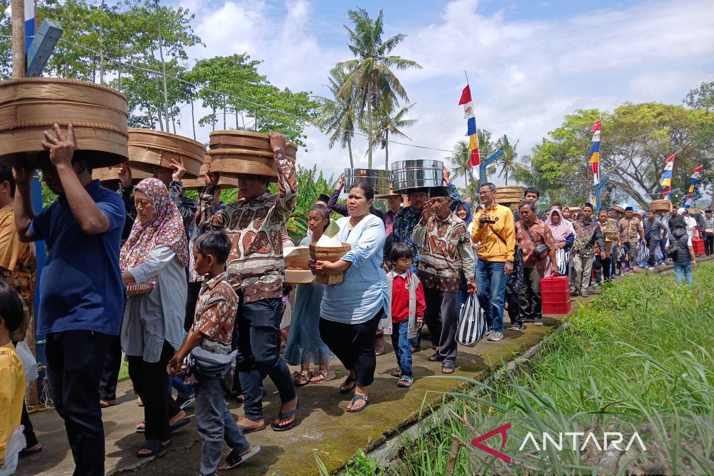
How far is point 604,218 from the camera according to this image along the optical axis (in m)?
13.6

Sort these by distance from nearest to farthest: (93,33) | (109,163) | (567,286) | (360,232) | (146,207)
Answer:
(109,163)
(146,207)
(360,232)
(567,286)
(93,33)

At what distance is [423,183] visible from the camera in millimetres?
5680

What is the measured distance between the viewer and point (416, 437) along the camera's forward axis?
12.9ft

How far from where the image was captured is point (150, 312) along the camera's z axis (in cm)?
364

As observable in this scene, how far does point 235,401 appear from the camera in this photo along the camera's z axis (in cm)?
473

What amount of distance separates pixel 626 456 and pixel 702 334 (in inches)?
139

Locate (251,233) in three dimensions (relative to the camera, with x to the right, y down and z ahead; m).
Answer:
(-0.76, -0.03, 3.94)

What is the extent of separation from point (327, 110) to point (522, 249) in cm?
2762

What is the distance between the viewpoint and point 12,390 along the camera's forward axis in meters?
2.79

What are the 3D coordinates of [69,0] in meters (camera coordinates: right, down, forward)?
(-11.33, -9.36, 21.36)

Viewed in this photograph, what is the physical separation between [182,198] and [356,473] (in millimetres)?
2544

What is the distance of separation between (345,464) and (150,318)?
1.58m

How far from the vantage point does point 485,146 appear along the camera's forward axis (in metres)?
46.1

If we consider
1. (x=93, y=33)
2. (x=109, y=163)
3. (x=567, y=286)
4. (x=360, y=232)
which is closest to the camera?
(x=109, y=163)

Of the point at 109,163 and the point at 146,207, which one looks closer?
the point at 109,163

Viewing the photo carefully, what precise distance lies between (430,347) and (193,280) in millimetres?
3157

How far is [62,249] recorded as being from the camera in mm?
2727

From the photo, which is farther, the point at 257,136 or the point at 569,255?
the point at 569,255

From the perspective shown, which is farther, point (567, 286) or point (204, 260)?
point (567, 286)

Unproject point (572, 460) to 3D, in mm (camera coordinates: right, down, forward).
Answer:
(918, 946, 2309)

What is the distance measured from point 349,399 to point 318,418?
1.84ft

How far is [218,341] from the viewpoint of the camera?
3.20m
